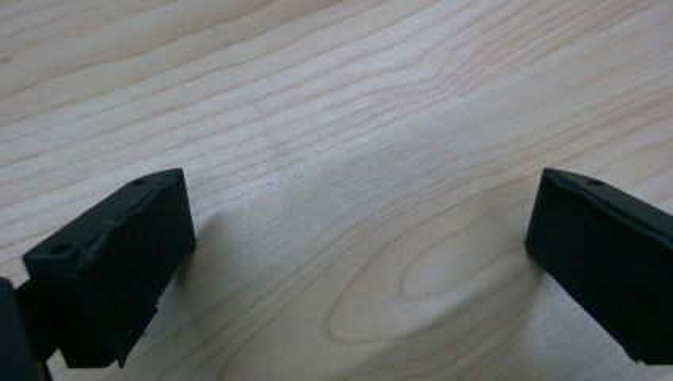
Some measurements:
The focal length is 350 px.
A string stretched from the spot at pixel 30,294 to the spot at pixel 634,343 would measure 10.4 cm.
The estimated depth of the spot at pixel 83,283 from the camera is 5.3 cm.
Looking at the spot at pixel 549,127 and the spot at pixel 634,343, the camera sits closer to the spot at pixel 634,343.
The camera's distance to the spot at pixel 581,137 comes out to 11.4 cm.
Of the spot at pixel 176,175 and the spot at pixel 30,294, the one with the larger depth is the spot at pixel 176,175.
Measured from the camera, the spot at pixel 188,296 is 9.3 cm away.
